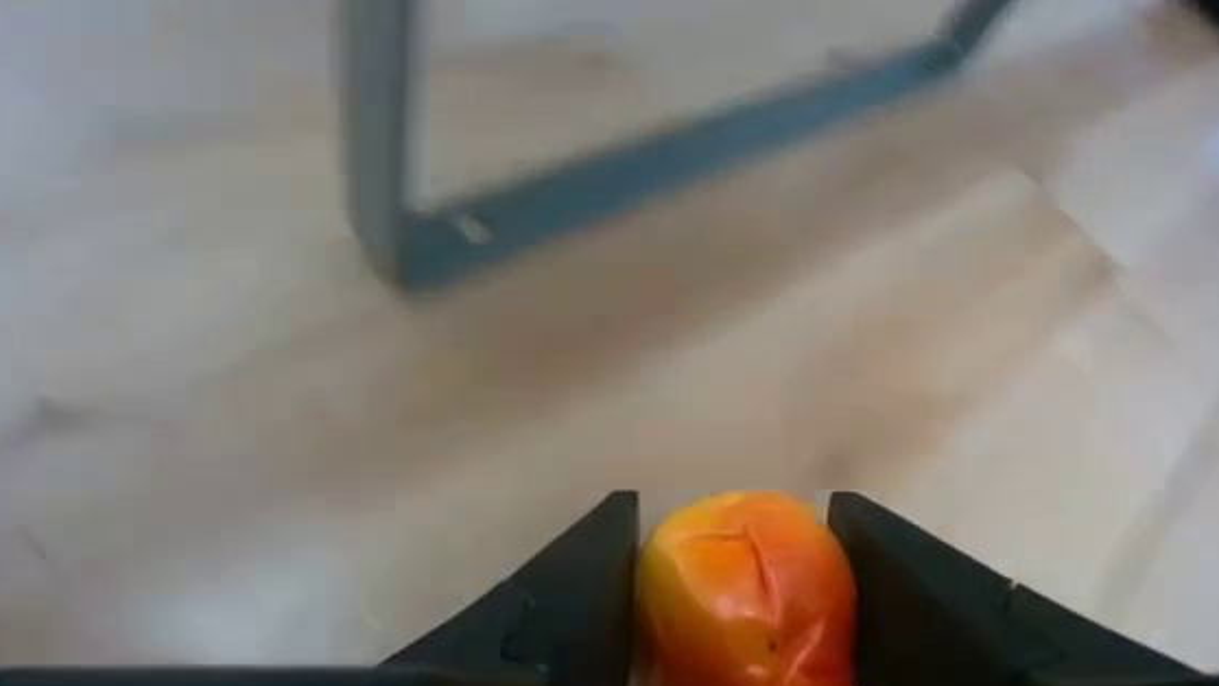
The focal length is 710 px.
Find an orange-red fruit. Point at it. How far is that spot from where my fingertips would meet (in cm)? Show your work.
Where the fingertips would meet: pixel (745, 524), depth: about 11.0 cm
Orange-red fruit: pixel (746, 580), depth: about 8.4 cm
Ahead = object depth - fingertip depth = 8.4 - 11.0 = -2.6 cm
Right of the fingertips: about -0.2 cm
Down from the fingertips: about 0.2 cm
Straight-line distance = sqrt(ahead^2 + right^2 + down^2) = sqrt((-2.6)^2 + (-0.2)^2 + 0.2^2) = 2.6 cm
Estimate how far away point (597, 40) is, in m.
0.171
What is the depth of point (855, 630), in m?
0.090
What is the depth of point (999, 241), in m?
0.191
